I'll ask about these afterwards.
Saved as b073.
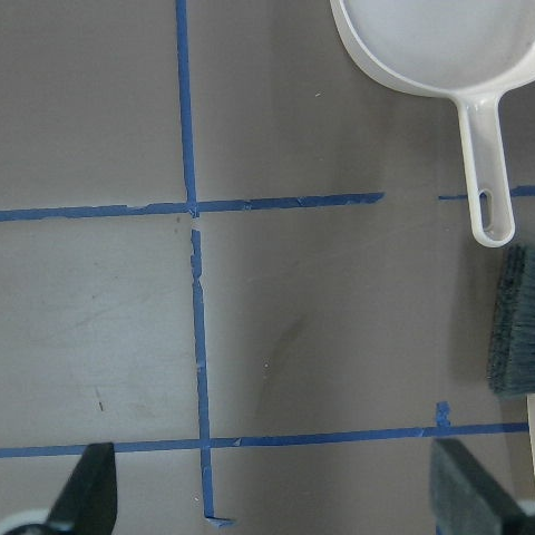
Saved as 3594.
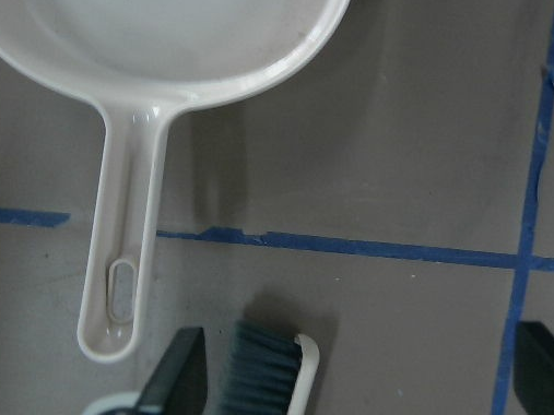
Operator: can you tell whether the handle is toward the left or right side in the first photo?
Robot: right
